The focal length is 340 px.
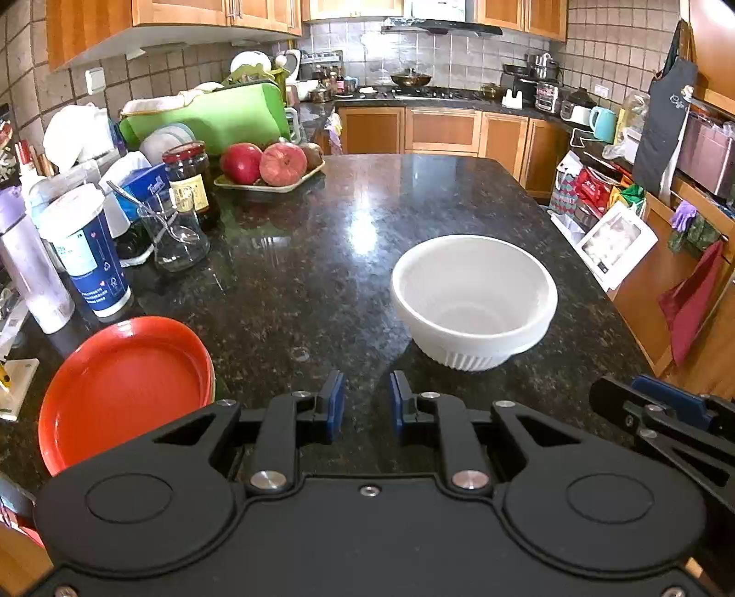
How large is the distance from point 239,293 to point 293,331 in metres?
0.096

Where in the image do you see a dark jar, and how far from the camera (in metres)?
(189, 177), 0.424 metres

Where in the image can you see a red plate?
[122, 391]

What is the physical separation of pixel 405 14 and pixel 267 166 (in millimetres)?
2603

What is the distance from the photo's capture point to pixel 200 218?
46.6cm

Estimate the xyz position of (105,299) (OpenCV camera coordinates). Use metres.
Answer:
(-0.331, 0.000, 0.332)

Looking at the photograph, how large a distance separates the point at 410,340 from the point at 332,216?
10.44 inches

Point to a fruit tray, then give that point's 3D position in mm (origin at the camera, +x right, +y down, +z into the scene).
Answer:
(269, 188), at (-179, -194, 562)

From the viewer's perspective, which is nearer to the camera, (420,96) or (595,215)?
(595,215)

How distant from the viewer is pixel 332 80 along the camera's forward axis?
240.7 cm

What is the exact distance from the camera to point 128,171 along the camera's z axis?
425 millimetres

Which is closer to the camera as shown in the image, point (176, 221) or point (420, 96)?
point (176, 221)

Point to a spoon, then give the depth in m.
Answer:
(177, 234), 0.404 m

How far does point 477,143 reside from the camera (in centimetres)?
254.2

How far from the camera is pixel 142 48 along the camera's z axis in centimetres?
78.5

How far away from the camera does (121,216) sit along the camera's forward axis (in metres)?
0.376

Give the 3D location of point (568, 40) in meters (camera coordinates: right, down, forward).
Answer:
(1.733, -2.279, 1.981)

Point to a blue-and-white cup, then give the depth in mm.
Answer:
(85,248), 282 mm

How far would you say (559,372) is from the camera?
28.0 centimetres

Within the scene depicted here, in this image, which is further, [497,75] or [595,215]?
[497,75]

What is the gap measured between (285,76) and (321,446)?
8.018 ft

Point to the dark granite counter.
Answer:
(322, 257)

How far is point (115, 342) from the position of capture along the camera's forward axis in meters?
0.285
